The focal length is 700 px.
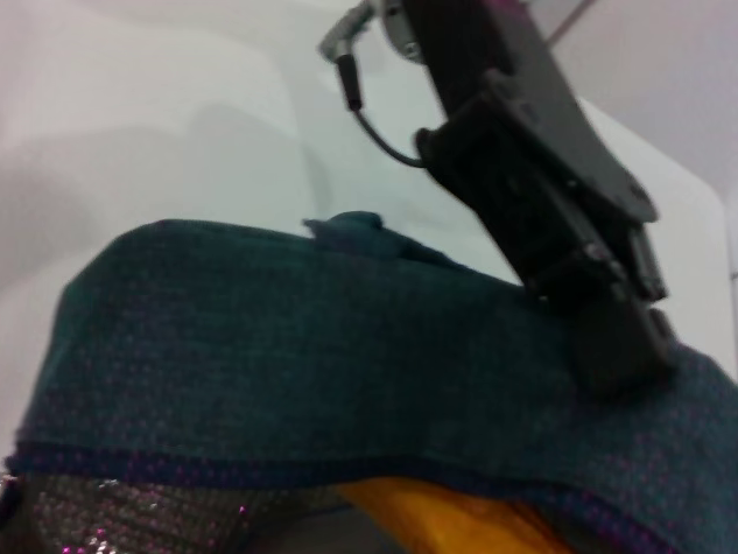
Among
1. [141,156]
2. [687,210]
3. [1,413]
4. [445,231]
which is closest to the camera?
[1,413]

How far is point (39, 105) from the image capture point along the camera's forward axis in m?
0.401

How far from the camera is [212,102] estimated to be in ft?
1.534

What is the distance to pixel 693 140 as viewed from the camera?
0.801 metres

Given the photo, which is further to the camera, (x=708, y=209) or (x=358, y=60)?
(x=708, y=209)

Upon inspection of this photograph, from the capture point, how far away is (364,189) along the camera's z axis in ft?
1.653

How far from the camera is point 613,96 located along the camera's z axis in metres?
0.878

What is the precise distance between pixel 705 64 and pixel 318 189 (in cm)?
53.9

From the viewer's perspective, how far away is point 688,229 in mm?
716

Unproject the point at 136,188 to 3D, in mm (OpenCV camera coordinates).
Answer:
(-133, -51, 410)

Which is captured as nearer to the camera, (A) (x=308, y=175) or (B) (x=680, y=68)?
(A) (x=308, y=175)

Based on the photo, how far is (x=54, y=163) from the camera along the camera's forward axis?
15.37 inches

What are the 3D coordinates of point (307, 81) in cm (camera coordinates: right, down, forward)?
(-4.5, -14.4, 52.1)

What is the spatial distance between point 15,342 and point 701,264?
0.613 metres

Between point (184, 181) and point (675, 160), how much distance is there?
0.600m

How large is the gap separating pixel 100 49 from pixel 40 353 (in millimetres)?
201

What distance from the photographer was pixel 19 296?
1.149 feet

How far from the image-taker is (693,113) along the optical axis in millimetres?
788

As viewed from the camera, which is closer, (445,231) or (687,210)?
(445,231)

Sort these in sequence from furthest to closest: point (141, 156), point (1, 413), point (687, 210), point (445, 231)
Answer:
point (687, 210), point (445, 231), point (141, 156), point (1, 413)

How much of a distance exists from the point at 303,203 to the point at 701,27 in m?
0.577

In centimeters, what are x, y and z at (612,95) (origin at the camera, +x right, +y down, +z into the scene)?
(30.2, -22.6, 87.9)

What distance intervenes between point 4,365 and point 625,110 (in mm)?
763
